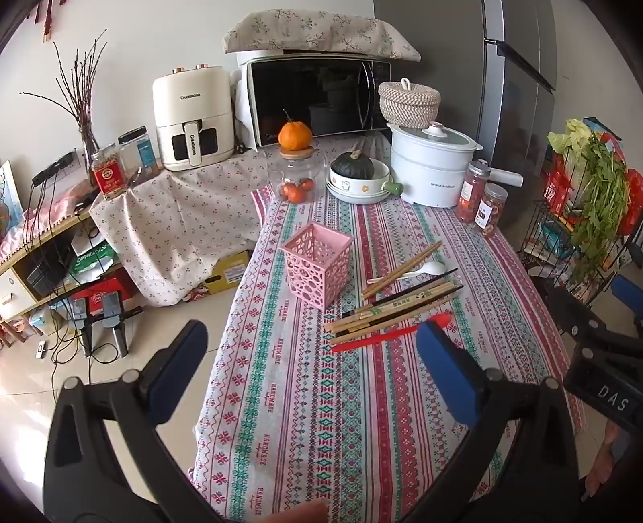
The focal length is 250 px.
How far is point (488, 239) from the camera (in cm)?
47.3
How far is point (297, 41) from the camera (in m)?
0.441
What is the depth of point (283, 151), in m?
0.547
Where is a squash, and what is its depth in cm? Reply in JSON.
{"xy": [356, 166], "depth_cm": 54.1}
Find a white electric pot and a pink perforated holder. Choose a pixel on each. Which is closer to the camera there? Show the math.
White electric pot: pixel (429, 160), depth: about 47.8 cm
Pink perforated holder: pixel (313, 278), depth: about 33.4 cm
Depths: 33.4 < 47.8
Closer to the camera: pink perforated holder
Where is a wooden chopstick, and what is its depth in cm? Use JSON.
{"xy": [389, 278], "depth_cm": 39.8}
